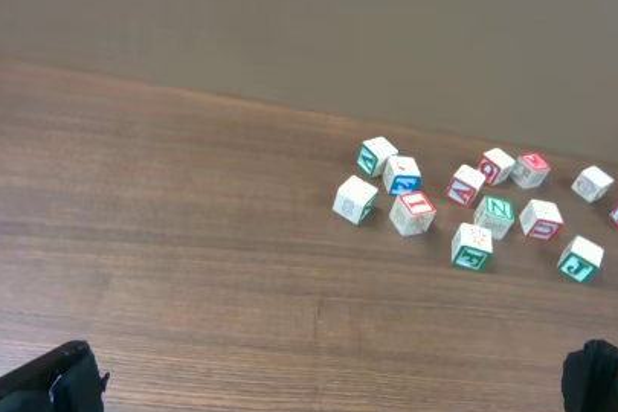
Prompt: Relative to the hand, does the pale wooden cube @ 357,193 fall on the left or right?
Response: right

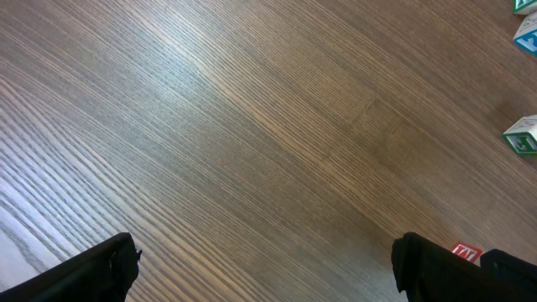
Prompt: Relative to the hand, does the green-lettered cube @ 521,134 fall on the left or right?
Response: right

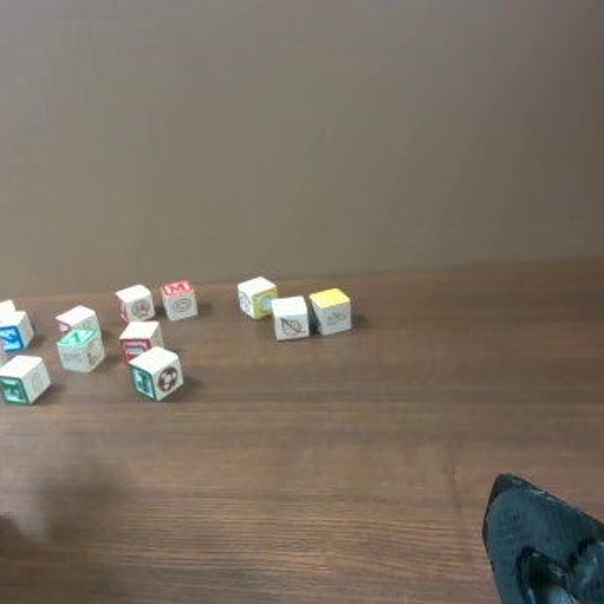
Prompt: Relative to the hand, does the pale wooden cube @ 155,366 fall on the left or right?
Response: left

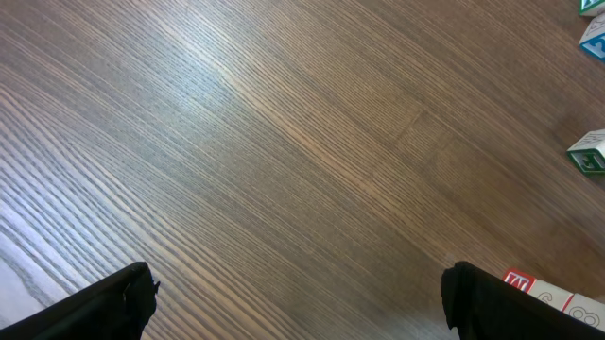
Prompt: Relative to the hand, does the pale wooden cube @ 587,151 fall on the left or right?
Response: right

